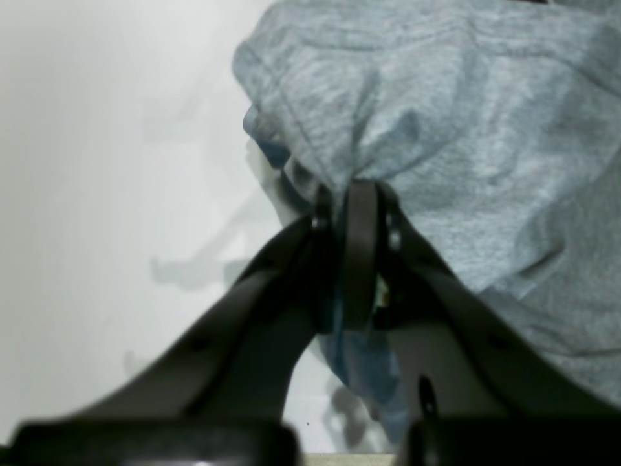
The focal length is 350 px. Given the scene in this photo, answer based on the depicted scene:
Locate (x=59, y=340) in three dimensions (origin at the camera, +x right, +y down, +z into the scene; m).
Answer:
(-0.160, 0.069, 0.241)

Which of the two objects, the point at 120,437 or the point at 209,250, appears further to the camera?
the point at 209,250

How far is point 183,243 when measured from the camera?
231 millimetres

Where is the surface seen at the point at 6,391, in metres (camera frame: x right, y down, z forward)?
(-0.196, 0.104, 0.246)

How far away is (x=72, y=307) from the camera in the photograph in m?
0.240

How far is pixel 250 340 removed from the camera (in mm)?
68

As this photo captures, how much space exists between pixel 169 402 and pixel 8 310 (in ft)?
0.855

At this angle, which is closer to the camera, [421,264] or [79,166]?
[421,264]

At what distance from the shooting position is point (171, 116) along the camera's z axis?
0.233 metres

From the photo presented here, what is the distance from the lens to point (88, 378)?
238 millimetres

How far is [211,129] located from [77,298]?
0.454ft

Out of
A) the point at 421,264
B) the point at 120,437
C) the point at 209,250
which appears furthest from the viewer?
the point at 209,250

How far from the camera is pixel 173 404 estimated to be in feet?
0.175

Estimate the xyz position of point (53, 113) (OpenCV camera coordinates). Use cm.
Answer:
(-16.4, -7.7, 24.4)

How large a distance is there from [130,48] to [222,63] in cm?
6.1

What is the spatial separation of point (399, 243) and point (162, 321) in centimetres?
18.8

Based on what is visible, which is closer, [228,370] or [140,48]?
[228,370]

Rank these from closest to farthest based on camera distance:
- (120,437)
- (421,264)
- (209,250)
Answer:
(120,437)
(421,264)
(209,250)

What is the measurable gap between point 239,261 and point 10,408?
0.591ft

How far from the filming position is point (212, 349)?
0.064 m

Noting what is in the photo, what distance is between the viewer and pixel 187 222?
23.0 centimetres

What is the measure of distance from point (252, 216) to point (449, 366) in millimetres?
176

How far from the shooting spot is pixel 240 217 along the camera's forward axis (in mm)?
226
